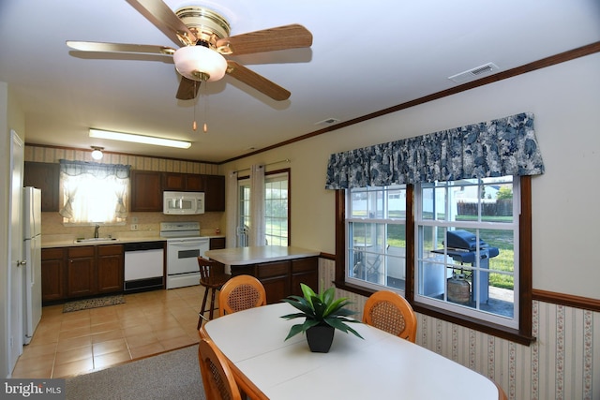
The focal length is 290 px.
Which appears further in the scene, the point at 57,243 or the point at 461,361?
the point at 57,243

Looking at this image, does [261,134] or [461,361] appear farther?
[261,134]

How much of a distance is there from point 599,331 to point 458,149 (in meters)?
1.38

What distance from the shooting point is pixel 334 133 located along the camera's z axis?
349 centimetres

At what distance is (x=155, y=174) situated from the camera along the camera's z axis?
17.4 ft

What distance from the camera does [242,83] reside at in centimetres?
230

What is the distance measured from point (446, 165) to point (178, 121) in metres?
2.83

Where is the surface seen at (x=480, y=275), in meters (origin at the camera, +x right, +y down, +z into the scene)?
(1.43, 0.60, 2.29)

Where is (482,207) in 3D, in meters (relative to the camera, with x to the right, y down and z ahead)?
(1.42, 0.06, 2.26)

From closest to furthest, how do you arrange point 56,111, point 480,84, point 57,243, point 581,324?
point 581,324, point 480,84, point 56,111, point 57,243

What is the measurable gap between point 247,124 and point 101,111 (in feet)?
4.84

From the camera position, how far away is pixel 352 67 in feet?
6.64

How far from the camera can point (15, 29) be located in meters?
1.61

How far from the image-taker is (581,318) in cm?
173

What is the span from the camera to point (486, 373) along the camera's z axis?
2.12 metres

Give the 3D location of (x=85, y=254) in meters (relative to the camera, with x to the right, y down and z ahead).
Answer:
(-3.28, 0.83, 4.43)

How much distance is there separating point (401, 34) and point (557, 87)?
1117mm

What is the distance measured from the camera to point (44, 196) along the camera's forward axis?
4.41m

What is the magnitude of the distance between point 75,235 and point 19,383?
3.19 m

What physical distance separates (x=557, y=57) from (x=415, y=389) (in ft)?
7.00

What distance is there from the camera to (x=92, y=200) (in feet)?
16.1

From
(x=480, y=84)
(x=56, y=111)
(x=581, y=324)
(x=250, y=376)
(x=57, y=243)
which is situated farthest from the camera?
(x=57, y=243)

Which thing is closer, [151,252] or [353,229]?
[353,229]
